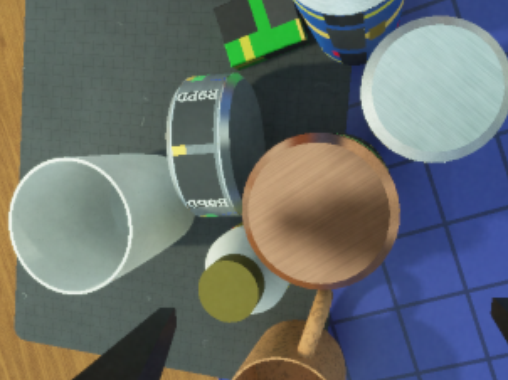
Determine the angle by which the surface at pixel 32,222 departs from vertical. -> about 0°
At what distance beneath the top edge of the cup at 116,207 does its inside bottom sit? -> about 4 inches
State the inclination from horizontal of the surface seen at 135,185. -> about 90°
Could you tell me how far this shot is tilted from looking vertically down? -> about 17°
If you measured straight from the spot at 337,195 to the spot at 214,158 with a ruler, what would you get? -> about 3 inches
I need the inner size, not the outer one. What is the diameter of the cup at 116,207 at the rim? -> about 3 inches
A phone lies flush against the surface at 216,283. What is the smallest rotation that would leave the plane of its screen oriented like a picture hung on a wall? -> about 90°
